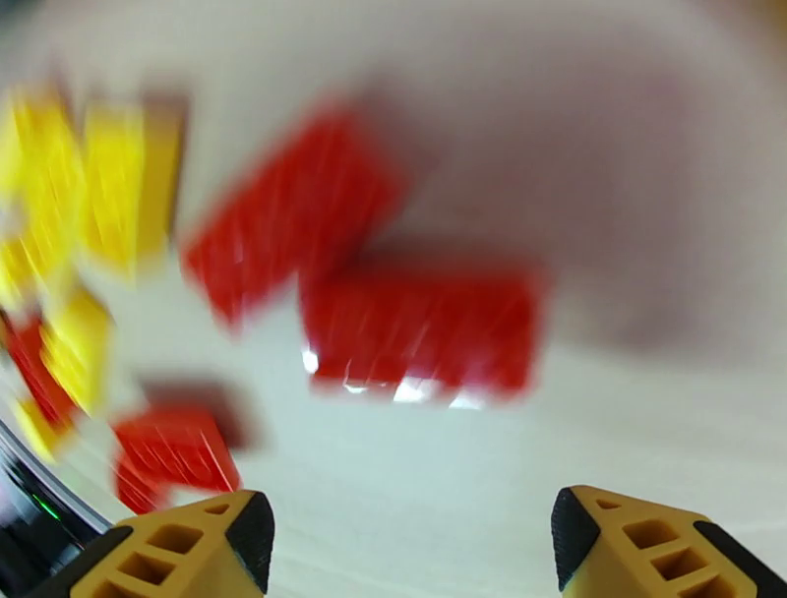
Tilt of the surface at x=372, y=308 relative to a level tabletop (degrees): 0
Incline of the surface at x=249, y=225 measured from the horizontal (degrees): 2
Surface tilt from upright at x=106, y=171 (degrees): 89
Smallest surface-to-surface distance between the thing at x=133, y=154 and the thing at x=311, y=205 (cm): 1.9
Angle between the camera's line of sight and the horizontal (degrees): 68
